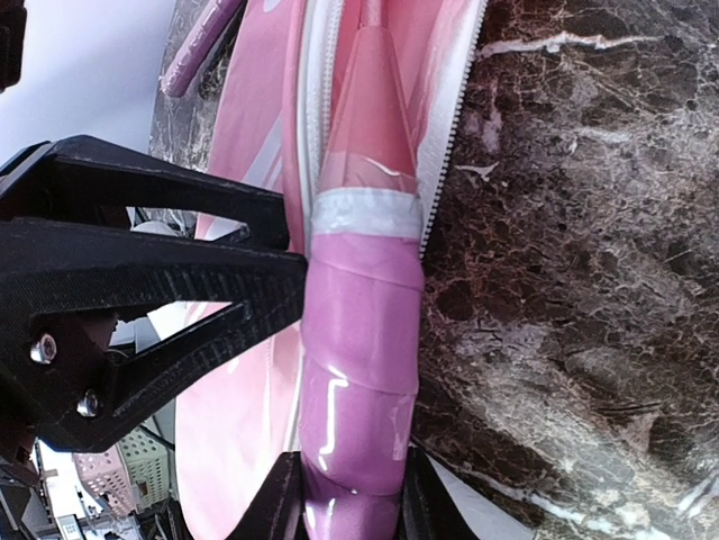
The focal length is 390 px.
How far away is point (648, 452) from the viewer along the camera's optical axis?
0.295ft

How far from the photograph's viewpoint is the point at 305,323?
0.080 metres

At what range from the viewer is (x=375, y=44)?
0.249 ft

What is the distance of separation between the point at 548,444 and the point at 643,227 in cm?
8.2

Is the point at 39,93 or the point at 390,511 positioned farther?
the point at 39,93

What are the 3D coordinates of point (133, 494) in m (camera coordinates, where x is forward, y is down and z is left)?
(0.542, 0.406, 0.392)

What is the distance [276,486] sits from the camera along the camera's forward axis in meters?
0.070

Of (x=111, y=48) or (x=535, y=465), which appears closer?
(x=535, y=465)

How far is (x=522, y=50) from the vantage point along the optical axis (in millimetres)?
112

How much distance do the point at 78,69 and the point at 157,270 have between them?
0.539 meters

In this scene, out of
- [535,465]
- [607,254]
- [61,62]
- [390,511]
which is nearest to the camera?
[390,511]

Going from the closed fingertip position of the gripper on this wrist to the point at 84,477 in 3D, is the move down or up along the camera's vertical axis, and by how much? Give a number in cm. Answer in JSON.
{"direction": "down", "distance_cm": 27.4}

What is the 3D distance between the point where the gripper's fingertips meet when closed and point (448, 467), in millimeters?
82

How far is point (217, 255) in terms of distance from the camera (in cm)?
7.7

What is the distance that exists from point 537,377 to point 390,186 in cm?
9.4

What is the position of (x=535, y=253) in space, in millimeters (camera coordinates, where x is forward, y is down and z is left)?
(120, -6, -63)

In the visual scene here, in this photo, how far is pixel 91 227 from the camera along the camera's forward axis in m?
0.067

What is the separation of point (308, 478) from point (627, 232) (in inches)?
4.40

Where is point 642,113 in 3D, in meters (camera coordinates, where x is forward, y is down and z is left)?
(0.087, -0.048, -0.089)

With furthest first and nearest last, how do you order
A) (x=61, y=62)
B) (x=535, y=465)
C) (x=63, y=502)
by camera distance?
(x=63, y=502)
(x=61, y=62)
(x=535, y=465)

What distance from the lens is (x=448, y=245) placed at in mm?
146

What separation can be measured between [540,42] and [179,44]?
426mm

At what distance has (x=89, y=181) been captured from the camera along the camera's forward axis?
9.2 cm

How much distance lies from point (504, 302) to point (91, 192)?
14.1cm

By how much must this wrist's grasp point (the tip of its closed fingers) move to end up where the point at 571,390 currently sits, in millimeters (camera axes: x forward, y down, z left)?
(19, -11, -76)

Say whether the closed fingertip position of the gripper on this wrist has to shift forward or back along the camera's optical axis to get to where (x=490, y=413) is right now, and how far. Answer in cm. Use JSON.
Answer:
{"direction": "forward", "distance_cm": 4.3}
